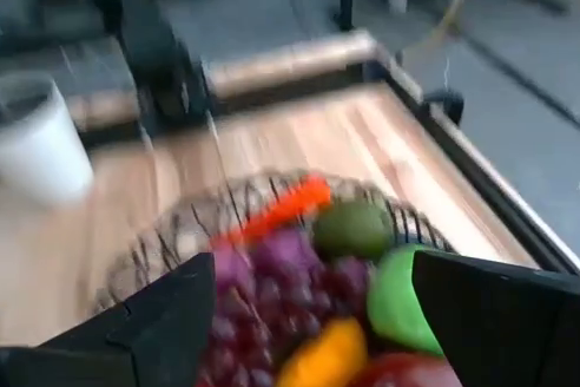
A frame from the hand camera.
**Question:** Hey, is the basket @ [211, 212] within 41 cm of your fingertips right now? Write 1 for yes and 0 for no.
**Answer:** 1

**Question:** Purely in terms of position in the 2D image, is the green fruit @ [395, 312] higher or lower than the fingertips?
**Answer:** lower

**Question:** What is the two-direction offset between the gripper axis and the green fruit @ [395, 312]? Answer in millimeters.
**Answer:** 66 right, 102 down

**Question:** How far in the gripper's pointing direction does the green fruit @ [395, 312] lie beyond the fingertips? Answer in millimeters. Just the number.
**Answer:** 115

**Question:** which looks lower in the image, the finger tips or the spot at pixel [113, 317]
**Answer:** the spot at pixel [113, 317]

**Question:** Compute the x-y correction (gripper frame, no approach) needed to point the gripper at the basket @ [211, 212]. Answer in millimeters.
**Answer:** 82 left, 94 down

